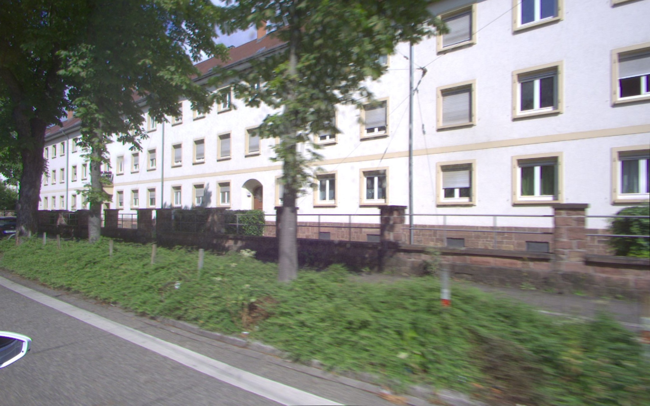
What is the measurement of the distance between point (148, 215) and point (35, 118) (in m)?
5.38

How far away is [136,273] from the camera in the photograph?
20.0 ft

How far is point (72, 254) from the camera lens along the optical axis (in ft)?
25.8

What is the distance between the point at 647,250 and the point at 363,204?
10.4 meters

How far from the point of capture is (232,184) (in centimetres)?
2098

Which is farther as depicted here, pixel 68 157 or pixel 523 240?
pixel 68 157

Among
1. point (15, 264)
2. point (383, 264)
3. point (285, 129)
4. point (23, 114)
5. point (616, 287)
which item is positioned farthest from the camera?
point (23, 114)

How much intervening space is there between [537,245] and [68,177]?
44.6 m

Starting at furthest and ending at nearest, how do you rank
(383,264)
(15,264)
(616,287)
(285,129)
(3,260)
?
(3,260), (15,264), (383,264), (616,287), (285,129)

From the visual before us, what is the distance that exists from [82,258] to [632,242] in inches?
451

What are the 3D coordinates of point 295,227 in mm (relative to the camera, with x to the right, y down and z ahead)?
(-437, 256, 4901)

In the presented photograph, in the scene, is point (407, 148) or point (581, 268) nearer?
point (581, 268)

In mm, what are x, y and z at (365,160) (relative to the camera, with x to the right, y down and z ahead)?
(1873, -2181, 15497)

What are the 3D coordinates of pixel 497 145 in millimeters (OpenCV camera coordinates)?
(6361, -2260, 12311)

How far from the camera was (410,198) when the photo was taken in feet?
46.7

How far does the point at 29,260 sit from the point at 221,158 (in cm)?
1376

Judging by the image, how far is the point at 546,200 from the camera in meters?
11.6

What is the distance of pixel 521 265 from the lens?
21.6ft

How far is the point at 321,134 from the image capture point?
563 centimetres

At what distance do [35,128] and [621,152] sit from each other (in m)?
20.0

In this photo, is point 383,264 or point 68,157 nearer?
point 383,264

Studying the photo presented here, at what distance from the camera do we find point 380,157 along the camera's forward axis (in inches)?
592

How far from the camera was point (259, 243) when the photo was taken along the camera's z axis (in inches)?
430
